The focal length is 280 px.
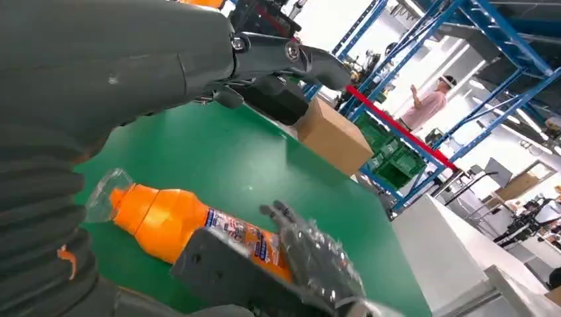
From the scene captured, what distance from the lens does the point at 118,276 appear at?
271mm

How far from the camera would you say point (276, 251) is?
0.346 m

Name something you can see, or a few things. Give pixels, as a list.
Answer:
- bottle (166, 221)

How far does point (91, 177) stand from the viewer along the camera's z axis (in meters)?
0.323
